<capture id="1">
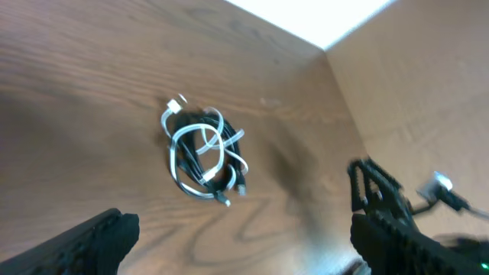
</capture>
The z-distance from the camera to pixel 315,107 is 784 millimeters.
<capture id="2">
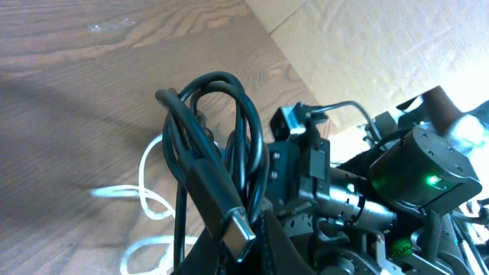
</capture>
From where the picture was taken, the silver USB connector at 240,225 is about 67 millimeters away.
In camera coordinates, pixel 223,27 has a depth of 617 millimeters.
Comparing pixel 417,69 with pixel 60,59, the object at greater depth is pixel 417,69.
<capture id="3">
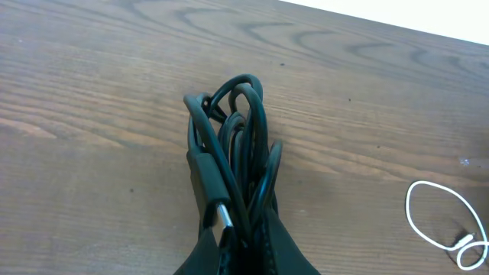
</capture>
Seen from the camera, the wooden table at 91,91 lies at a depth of 316 millimeters.
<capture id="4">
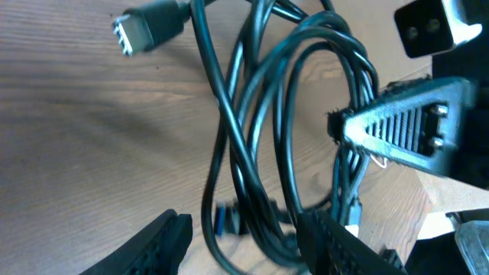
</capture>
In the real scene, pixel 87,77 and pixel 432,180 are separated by 876 millimeters, point to point.
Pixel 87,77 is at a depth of 269 millimeters.
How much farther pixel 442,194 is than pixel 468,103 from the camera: 562 millimeters.
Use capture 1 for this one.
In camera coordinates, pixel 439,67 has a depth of 792 millimeters.
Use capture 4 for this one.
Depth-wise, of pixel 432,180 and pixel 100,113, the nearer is pixel 100,113.
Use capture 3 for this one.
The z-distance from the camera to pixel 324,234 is 284 millimeters.
